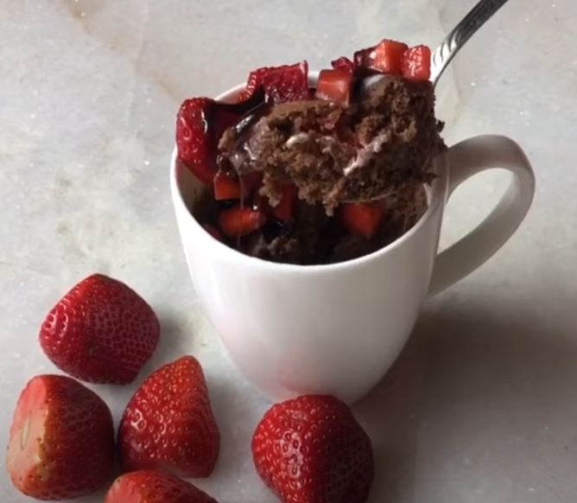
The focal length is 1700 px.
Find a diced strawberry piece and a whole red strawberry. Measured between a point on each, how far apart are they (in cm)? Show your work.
Diced strawberry piece: at (201, 135), depth ≈ 52.4 cm
Whole red strawberry: at (171, 423), depth ≈ 55.6 cm
Difference in the image plane ≈ 9.3 cm
Depth difference = 55.6 − 52.4 = 3.2 cm
Straight-line distance = √(difference in the image plane² + depth difference²) = √(9.3² + 3.2²) = 9.8 cm
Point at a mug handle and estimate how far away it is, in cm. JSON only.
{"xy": [500, 214], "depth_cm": 56.8}
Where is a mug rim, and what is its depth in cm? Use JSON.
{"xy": [318, 268], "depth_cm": 50.8}
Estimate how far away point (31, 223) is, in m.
0.642
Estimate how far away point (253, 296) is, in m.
0.523
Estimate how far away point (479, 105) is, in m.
0.679
